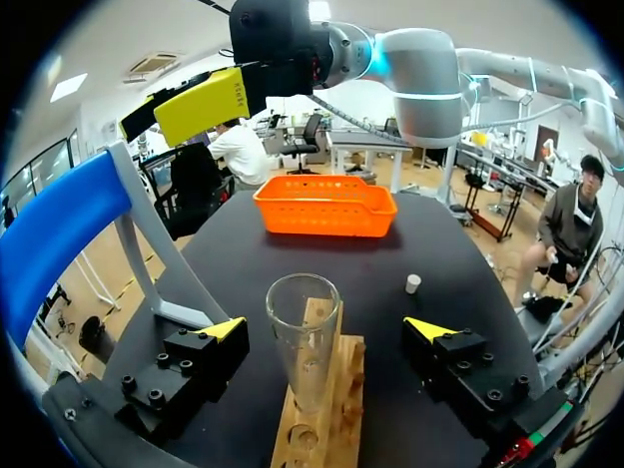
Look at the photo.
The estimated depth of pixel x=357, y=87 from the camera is 402.3 cm.
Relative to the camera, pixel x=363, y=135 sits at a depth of 201.8 cm.
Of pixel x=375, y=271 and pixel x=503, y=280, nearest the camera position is pixel x=375, y=271.
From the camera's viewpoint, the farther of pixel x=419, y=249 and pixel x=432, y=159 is pixel x=432, y=159.
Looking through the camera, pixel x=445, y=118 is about 19.8 cm away.
